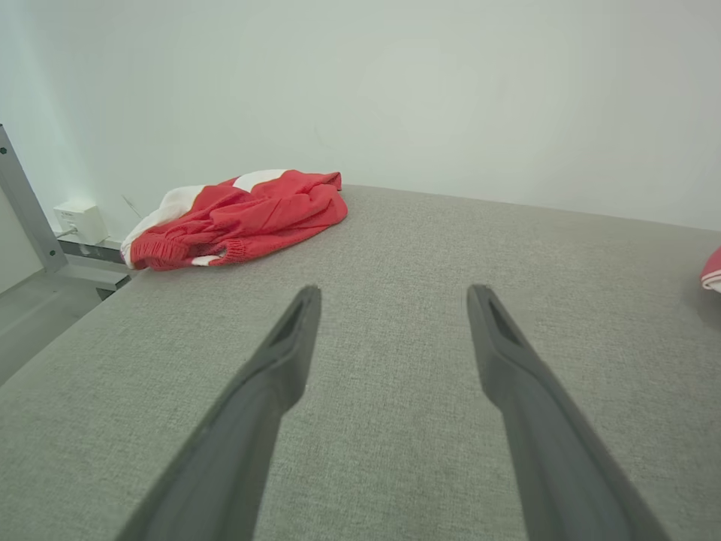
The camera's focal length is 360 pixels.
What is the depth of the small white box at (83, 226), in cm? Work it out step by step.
Physical span ≈ 10.2 cm
Endpoints: (72, 201), (91, 244)
Span in the image = √((91 - 72)² + (244 - 201)²) = 47 px
Distance = focal length · physical span / span in the image = 360 · 10.2 / 47 = 78.1 cm
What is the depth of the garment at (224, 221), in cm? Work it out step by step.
Physical span ≈ 20.5 cm
Endpoints: (123, 242), (341, 197)
Span in the image = √((341 - 123)² + (242 - 197)²) = 223 px
Distance = focal length · physical span / span in the image = 360 · 20.5 / 223 = 33.1 cm
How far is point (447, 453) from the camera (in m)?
0.191
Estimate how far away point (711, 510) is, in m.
0.169
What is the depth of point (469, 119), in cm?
58.3
